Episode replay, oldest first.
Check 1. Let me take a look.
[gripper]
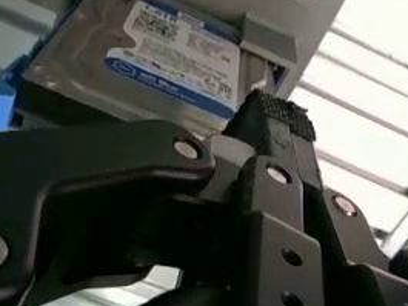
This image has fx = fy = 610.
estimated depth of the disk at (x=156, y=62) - 26.9 centimetres
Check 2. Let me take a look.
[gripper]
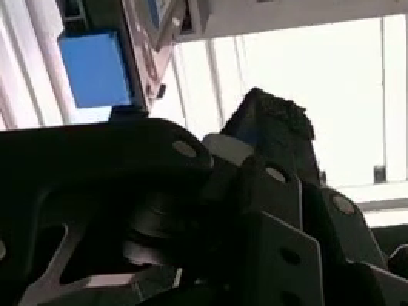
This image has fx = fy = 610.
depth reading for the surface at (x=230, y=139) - 14.4 centimetres
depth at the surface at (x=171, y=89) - 38.8 centimetres
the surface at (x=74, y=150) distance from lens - 10.1 centimetres
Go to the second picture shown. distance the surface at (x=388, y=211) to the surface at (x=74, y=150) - 35.5 centimetres
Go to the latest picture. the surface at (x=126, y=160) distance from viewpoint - 10.5 centimetres
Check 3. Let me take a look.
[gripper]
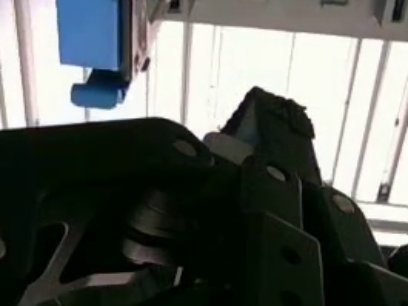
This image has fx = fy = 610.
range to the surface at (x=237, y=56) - 37.3 centimetres
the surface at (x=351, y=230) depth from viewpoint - 12.5 centimetres
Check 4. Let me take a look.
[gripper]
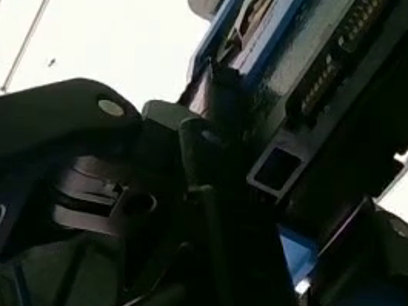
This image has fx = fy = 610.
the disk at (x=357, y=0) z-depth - 11.0 centimetres
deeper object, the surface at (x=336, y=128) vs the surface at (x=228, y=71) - The surface at (x=228, y=71)
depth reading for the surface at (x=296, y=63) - 12.6 centimetres
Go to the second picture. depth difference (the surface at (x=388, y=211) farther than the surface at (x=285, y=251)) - 32.3 centimetres
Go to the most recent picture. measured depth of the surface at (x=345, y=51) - 11.2 centimetres
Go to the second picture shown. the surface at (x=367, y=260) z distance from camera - 11.5 centimetres
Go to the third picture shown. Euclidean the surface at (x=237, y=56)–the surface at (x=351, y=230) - 25.9 centimetres
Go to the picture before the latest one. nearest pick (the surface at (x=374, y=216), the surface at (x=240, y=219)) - The surface at (x=240, y=219)
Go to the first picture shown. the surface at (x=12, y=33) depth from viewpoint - 37.7 centimetres
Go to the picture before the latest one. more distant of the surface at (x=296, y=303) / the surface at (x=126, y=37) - The surface at (x=126, y=37)
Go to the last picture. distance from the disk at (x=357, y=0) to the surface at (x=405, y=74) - 1.6 centimetres
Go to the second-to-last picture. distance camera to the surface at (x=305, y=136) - 16.2 centimetres
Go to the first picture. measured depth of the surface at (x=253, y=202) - 11.1 centimetres
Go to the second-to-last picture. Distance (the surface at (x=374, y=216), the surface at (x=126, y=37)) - 27.4 centimetres
